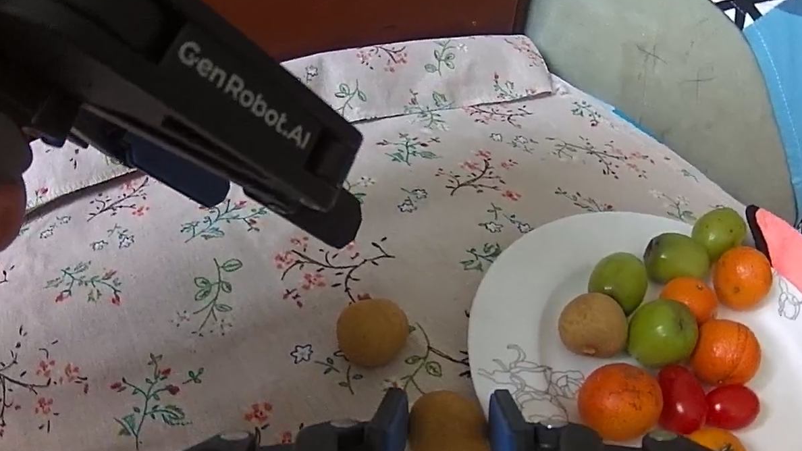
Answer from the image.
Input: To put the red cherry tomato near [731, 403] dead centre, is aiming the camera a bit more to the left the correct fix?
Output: no
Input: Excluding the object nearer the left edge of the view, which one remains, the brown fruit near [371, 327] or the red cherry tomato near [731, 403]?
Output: the red cherry tomato
